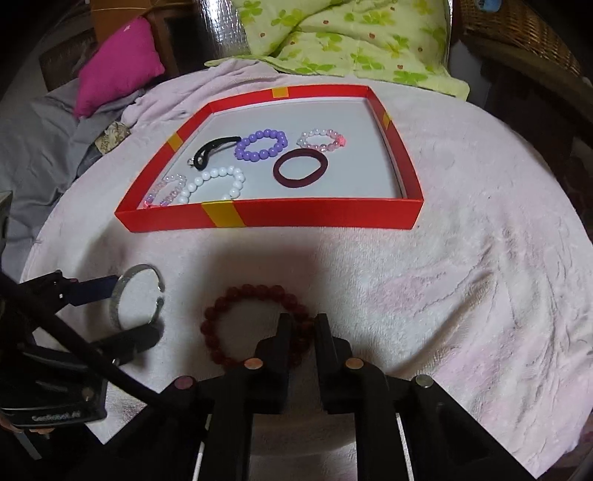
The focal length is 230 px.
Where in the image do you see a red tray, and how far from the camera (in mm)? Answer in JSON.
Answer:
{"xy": [315, 218], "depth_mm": 153}

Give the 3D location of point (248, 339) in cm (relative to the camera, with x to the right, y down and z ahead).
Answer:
(-3.0, 4.6, 12.5)

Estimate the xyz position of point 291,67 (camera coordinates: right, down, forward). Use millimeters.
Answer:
(-26, -538, 462)

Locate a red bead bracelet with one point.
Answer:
(256,325)

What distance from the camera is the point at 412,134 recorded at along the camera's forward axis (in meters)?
0.228

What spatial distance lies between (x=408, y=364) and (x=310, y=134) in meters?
0.231

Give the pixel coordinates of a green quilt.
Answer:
(352, 40)

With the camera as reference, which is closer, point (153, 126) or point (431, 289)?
point (431, 289)

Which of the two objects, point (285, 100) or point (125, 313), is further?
point (285, 100)

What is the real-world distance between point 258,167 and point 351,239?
0.385ft

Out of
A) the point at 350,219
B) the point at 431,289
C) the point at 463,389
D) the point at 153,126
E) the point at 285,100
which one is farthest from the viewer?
the point at 153,126

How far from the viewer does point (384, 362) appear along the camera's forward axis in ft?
0.359

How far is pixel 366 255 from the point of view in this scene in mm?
145

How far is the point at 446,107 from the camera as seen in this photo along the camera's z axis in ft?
1.028

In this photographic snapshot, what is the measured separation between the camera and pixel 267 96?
290 mm

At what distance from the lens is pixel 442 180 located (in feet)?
0.601

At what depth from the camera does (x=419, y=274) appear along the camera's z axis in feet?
0.439

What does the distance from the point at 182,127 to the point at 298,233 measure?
0.254 metres

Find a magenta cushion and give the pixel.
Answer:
(118, 67)

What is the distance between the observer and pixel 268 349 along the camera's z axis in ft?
0.290

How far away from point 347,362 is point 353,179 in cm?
15.1

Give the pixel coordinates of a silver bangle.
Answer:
(136, 299)
